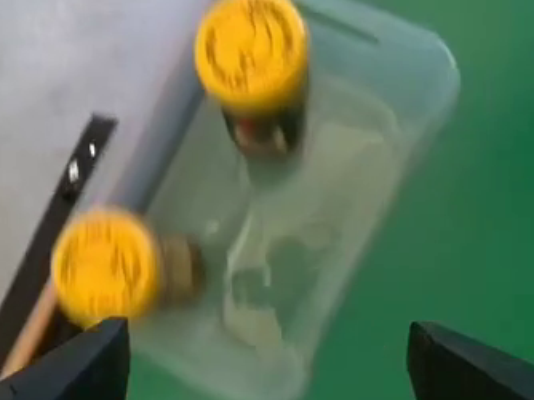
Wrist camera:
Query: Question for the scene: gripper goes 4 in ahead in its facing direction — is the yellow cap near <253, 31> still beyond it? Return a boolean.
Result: True
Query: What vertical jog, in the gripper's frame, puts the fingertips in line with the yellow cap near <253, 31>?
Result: 2.7 in up
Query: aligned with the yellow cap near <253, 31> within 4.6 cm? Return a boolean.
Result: False
